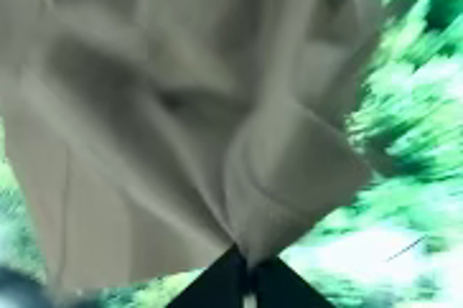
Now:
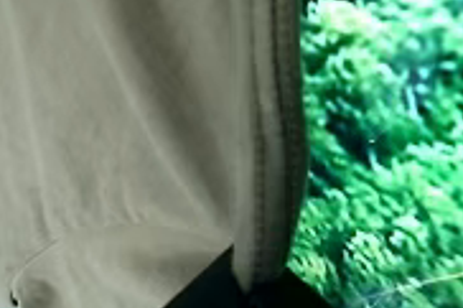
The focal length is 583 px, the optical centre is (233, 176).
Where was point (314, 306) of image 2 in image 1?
on the gripper
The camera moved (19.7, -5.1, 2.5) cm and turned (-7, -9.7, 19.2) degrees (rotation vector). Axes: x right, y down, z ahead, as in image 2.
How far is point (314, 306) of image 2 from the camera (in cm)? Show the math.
Same point in image 1: it moves with the camera, so can't triangulate
Estimated depth: about 12.4 cm
